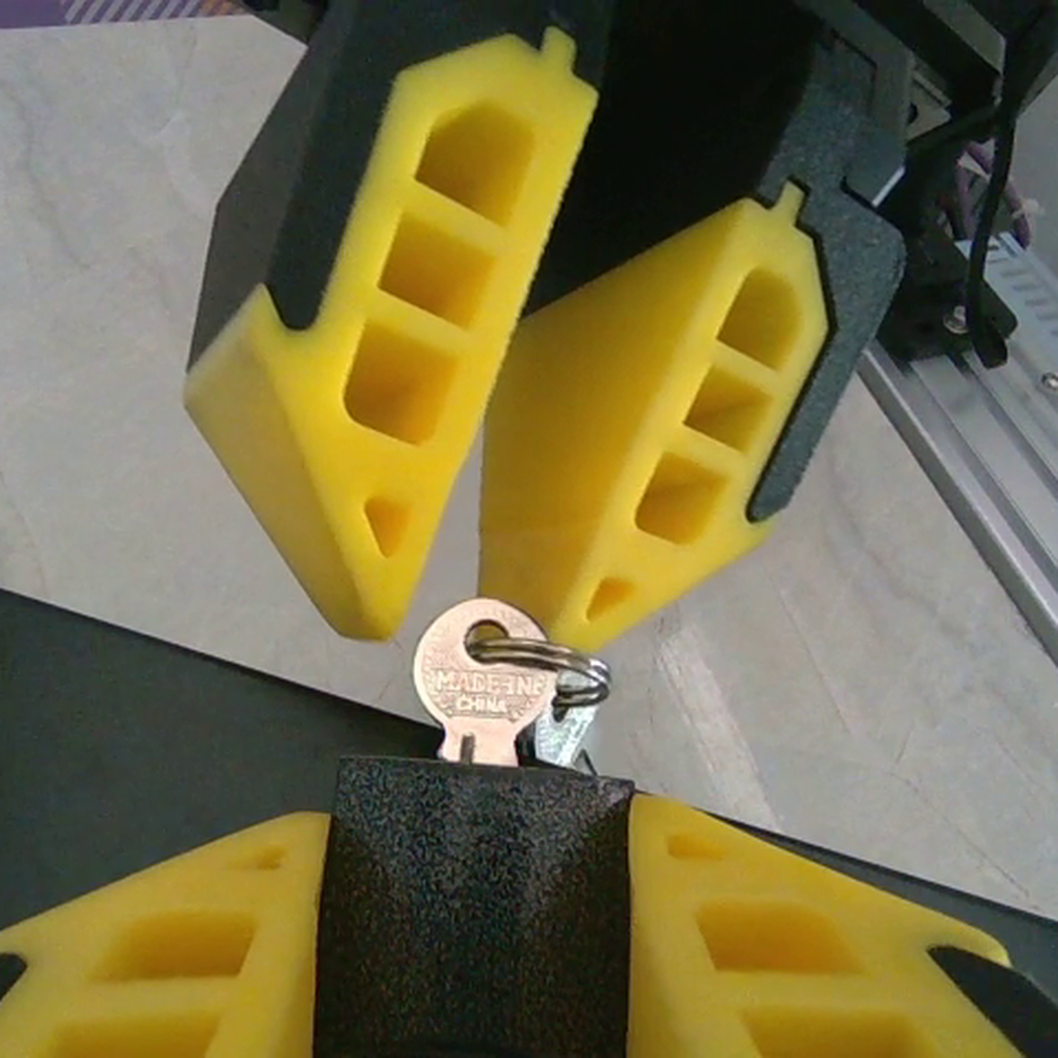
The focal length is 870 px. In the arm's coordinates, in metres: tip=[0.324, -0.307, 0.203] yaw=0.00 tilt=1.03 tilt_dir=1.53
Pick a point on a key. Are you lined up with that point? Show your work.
Key: at (486, 706)
Where the gripper would land if lowered straight down: (473, 859)
Error right in the image ≈ 0.002 m
Error up in the image ≈ 0.016 m
Image right, in the arm's axes = (cos(yaw), sin(yaw)) = (cos(0.00), sin(0.00)) = (1.000, 0.000)
Image up, in the arm's axes = (-sin(yaw), cos(yaw)) = (0.000, 1.000)
Move = error right · image right + error up · image up = 0.002 · (1.000, 0.000) + 0.016 · (0.000, 1.000) = (0.002, 0.016) m
Target = tip + move = (0.324, -0.307) + (0.002, 0.016) = (0.326, -0.291) m
Length of the move = √(0.002² + 0.016²) = 0.016 m
Lined up (within 0.02 m)? 0.016 < 0.02, so yes
